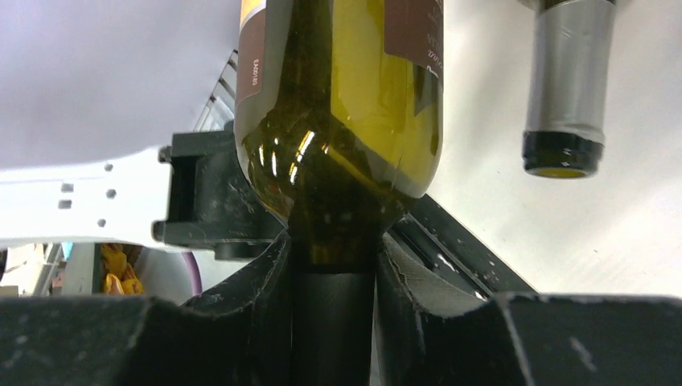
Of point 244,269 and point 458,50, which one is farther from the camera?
Point 458,50, by depth.
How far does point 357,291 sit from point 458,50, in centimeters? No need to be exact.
About 23 centimetres.
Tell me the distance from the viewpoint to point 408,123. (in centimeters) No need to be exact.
About 10 centimetres from the camera.
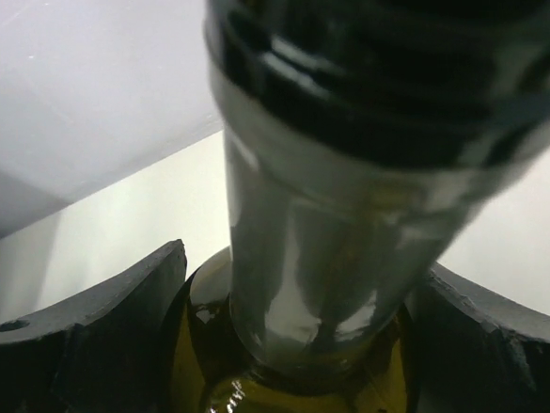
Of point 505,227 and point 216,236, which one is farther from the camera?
Point 216,236, by depth.
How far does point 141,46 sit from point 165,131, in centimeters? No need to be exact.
About 13 centimetres.
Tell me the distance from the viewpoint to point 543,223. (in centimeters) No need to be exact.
About 28 centimetres from the camera.
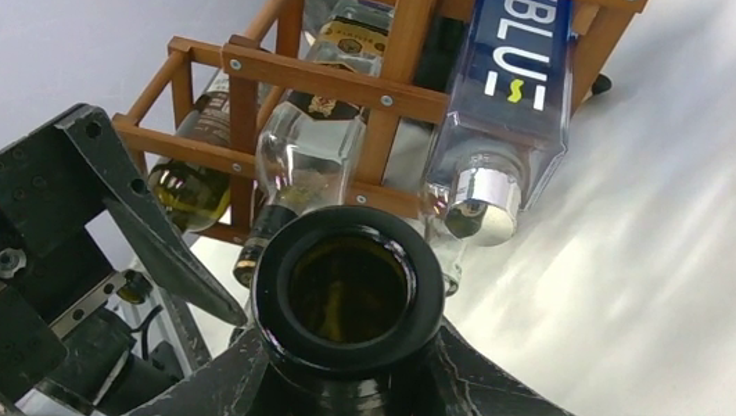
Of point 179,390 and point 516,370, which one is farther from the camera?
Point 516,370, by depth.
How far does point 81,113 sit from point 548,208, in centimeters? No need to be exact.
About 33 centimetres.
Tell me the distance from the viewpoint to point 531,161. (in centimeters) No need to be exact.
About 29 centimetres from the camera.
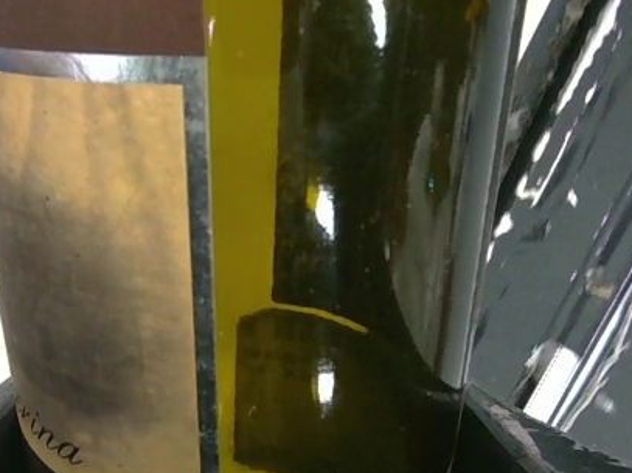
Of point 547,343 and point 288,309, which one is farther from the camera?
Point 547,343, by depth.
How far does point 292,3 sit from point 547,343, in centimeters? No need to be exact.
About 25 centimetres.
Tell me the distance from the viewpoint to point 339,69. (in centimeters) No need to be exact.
About 7 centimetres from the camera.
